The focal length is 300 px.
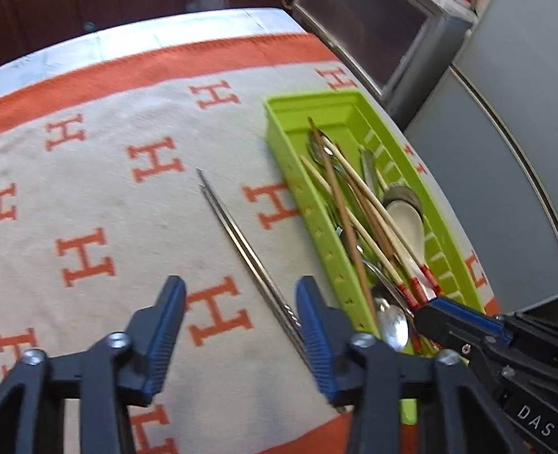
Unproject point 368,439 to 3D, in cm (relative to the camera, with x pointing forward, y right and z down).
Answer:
(4.6, 1.9, 4.2)

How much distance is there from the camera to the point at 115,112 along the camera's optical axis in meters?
0.271

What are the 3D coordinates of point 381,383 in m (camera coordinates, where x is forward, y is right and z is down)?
(0.061, 0.025, 0.037)

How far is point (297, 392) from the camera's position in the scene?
205 millimetres

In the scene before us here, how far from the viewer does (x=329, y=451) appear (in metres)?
0.187

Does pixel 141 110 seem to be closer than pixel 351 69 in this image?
Yes

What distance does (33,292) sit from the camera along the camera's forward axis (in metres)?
0.182

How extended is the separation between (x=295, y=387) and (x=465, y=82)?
668 millimetres

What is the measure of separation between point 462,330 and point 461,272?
0.440 ft

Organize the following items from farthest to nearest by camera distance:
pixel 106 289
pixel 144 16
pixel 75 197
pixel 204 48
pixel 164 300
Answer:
1. pixel 144 16
2. pixel 204 48
3. pixel 75 197
4. pixel 106 289
5. pixel 164 300

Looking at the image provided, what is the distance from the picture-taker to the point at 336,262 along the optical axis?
22.4 centimetres

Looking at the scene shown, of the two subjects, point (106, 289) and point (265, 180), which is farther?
point (265, 180)

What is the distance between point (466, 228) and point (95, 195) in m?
0.732

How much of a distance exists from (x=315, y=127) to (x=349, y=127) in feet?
0.185

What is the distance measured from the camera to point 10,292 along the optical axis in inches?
6.86

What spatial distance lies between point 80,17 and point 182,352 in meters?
1.032

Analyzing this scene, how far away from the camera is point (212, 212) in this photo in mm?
250

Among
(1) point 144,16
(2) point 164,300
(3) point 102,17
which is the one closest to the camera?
(2) point 164,300

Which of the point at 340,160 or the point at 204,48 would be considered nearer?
the point at 340,160

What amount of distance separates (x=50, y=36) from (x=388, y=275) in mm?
1123

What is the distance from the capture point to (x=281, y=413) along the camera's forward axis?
0.195m

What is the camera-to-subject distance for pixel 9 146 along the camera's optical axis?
223 mm

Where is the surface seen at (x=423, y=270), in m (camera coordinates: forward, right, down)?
(0.248, 0.132, 0.041)
